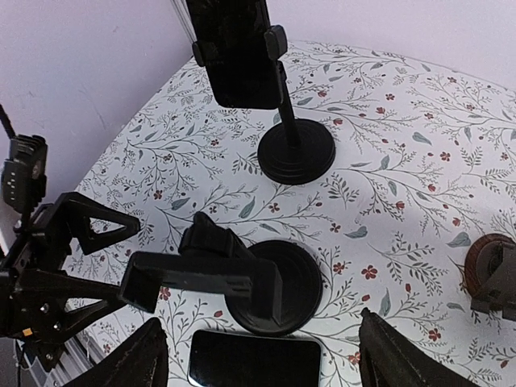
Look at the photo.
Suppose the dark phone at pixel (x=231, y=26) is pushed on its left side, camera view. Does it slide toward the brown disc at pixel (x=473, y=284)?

Yes

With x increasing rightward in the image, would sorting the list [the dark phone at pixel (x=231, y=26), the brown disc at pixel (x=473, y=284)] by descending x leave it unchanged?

No

